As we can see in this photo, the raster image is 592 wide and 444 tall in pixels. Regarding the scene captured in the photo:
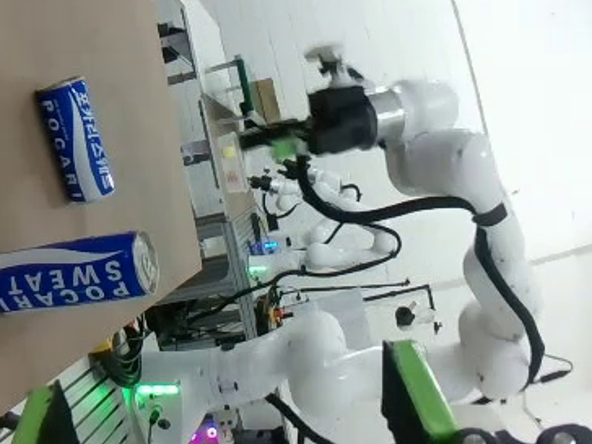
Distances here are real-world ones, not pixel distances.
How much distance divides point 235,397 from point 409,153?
0.533m

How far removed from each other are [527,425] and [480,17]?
3118mm

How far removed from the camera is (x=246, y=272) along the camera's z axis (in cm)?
274.7

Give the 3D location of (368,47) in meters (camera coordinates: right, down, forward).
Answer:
(0.562, -1.283, 4.256)

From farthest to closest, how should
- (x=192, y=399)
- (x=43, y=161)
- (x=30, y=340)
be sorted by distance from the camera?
(x=192, y=399) → (x=43, y=161) → (x=30, y=340)

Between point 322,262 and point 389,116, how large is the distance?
7.115ft

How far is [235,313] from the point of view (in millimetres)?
3040

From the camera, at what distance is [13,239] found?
0.480 metres

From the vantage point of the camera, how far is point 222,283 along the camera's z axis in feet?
9.252

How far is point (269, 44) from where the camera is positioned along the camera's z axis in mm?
4334

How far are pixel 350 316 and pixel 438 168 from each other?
2.250 metres

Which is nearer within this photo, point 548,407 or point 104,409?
point 104,409

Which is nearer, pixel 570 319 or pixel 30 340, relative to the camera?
pixel 30 340

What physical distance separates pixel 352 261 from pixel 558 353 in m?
2.458

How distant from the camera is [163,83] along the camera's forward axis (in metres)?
1.165

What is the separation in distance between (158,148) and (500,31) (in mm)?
3753

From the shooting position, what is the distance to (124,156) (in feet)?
2.728

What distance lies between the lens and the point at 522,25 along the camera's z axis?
13.265 feet

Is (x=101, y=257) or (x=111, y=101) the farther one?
(x=111, y=101)

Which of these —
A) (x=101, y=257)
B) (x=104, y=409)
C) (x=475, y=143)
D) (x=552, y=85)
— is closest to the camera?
(x=101, y=257)

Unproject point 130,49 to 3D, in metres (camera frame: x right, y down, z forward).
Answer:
(-0.280, -0.297, 0.956)

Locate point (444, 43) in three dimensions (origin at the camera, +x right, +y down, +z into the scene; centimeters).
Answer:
(113.2, -130.2, 416.3)

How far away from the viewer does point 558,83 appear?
13.309 feet
